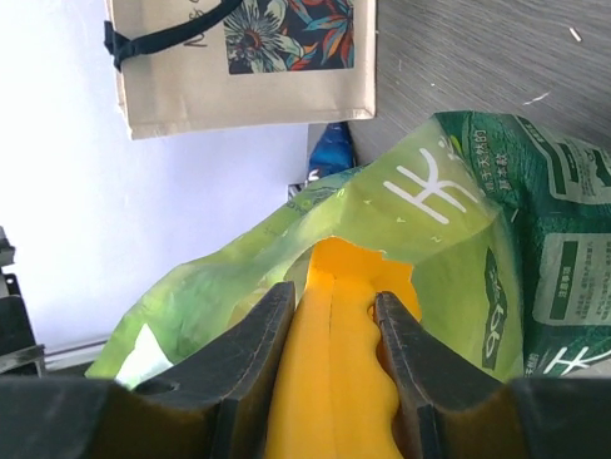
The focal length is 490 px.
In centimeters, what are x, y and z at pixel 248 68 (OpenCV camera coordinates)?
(-5.6, -16.0, 49.3)

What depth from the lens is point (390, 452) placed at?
0.069m

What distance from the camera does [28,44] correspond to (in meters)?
0.651

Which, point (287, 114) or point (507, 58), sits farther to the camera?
point (287, 114)

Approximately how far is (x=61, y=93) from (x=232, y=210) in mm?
332

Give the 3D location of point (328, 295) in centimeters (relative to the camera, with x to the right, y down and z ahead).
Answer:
(0.6, 1.7, 12.7)

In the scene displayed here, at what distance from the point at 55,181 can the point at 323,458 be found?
79.7 centimetres

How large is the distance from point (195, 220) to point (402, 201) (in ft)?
2.463

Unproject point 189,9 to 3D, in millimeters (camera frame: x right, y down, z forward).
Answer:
(-106, -203, 462)

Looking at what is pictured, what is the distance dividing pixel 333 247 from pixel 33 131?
69.7cm

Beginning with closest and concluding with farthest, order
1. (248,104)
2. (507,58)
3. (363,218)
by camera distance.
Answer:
(363,218)
(507,58)
(248,104)

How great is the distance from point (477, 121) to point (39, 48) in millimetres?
634

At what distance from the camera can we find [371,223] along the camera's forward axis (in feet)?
0.563

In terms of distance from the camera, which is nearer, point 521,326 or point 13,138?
point 521,326

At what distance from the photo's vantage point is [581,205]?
215 mm

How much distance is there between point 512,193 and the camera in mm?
214

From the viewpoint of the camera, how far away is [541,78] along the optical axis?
0.314m

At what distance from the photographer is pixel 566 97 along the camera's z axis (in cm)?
29.7

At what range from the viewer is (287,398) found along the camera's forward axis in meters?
0.083

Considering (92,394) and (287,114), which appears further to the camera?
(287,114)

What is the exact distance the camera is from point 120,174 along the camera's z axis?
2.608 ft

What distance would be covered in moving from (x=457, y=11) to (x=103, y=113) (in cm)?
54.1

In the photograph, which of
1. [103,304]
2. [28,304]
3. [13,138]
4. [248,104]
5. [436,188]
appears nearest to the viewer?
[436,188]
